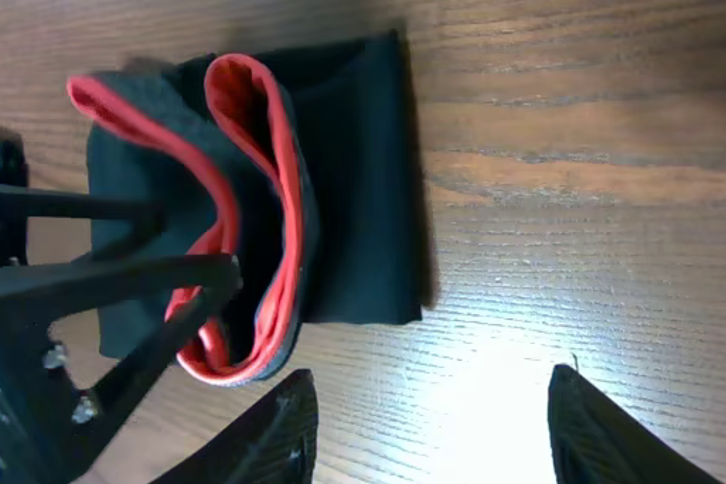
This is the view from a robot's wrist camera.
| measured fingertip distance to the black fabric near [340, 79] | 20 centimeters |
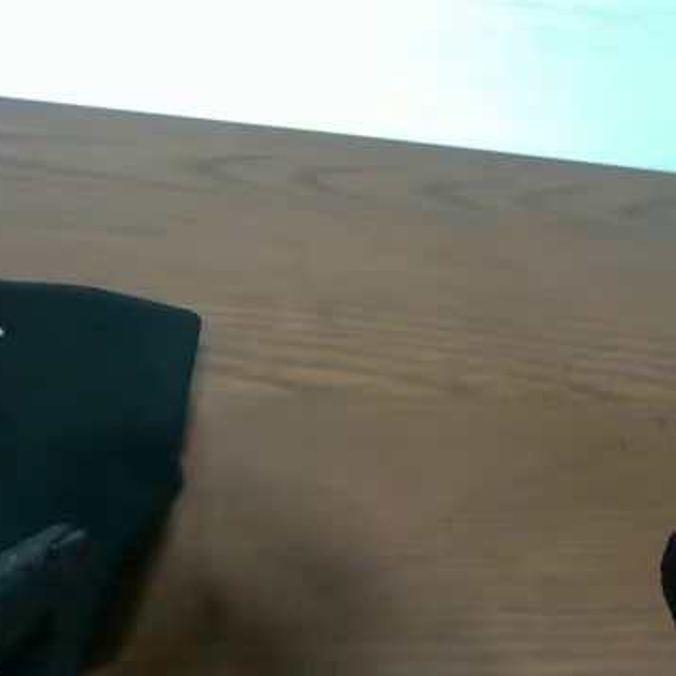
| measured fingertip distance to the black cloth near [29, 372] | 19 centimeters |
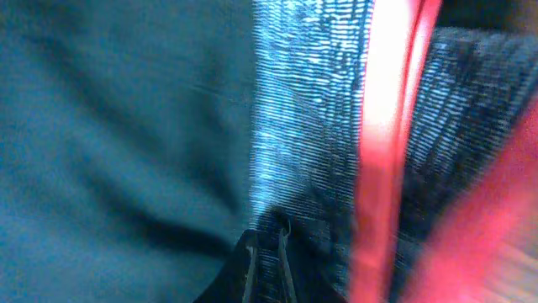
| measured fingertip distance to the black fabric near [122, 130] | 9 centimeters |
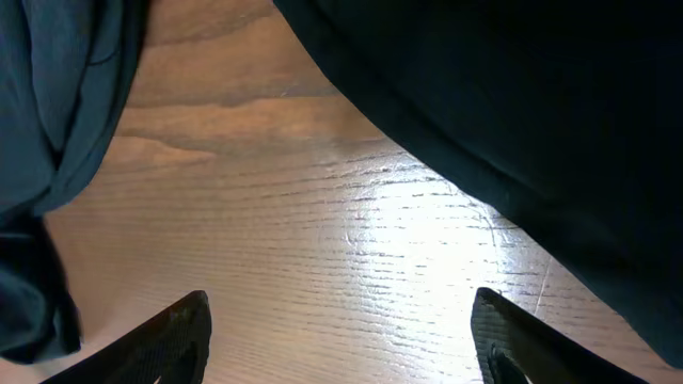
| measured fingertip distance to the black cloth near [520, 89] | 8 centimeters |
